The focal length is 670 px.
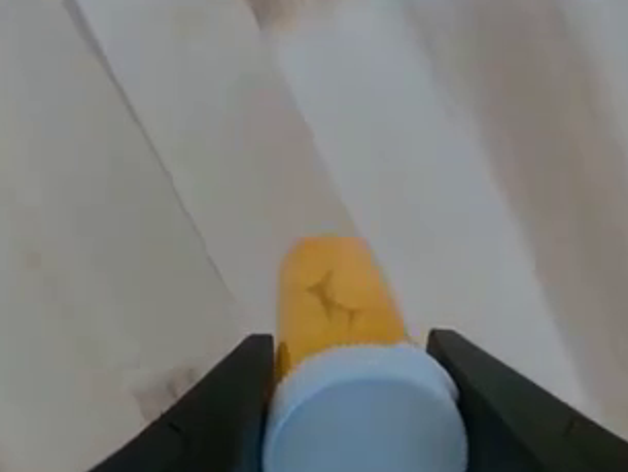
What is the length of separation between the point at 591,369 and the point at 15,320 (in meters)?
0.183

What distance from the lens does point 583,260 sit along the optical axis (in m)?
0.208

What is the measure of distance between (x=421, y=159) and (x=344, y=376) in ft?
0.420

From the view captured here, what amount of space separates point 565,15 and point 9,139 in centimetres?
16.5

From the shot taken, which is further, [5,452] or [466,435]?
[5,452]

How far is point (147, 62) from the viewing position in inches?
7.53

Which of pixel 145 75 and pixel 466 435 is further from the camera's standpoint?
pixel 145 75

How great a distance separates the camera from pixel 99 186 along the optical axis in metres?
0.198

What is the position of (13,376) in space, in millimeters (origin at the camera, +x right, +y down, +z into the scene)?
(-97, 45, 209)

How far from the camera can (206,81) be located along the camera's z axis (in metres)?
0.193

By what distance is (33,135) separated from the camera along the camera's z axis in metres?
0.194

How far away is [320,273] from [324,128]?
0.083 m

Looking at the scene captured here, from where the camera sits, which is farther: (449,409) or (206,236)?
(206,236)

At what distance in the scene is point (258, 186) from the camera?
20.0 centimetres

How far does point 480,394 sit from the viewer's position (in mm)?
82

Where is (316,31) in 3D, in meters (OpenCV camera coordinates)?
(0.000, -0.058, 0.192)

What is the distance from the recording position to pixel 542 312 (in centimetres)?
21.1
